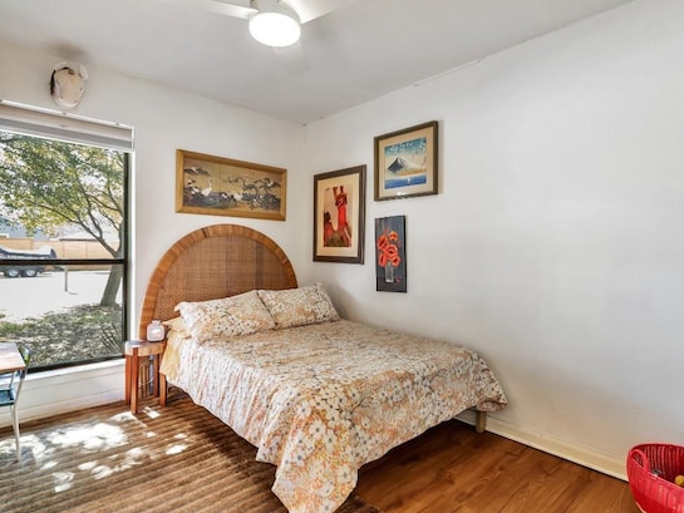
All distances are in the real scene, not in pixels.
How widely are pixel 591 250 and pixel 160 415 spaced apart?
3029mm

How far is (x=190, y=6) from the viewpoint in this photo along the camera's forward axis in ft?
5.68

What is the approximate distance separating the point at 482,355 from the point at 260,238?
7.36 ft

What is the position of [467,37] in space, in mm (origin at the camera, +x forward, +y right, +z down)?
(2366, 785, -1370)

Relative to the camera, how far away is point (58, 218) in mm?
2845

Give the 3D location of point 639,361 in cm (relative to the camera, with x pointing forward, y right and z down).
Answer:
(200, 158, 56)

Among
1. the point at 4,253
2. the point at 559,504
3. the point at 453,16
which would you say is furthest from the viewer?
the point at 4,253

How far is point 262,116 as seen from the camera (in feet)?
12.3

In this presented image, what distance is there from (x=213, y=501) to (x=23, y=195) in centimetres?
245

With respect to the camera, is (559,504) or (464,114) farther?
(464,114)

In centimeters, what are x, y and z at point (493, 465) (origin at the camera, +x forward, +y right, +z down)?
(217, 87, 120)

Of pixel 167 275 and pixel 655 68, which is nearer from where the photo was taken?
pixel 655 68

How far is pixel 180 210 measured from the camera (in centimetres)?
323

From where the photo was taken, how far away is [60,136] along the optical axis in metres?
2.75

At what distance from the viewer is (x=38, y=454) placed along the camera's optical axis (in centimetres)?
220

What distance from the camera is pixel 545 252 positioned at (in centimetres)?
233

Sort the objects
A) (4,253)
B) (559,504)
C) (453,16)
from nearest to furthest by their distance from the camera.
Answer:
(559,504)
(453,16)
(4,253)

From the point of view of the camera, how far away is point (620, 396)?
2.06 metres

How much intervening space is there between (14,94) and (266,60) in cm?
167

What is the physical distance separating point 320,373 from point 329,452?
0.43 metres

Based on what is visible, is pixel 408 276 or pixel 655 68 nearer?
pixel 655 68

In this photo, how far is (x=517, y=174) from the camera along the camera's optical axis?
245 centimetres

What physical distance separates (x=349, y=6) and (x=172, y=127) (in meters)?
1.84
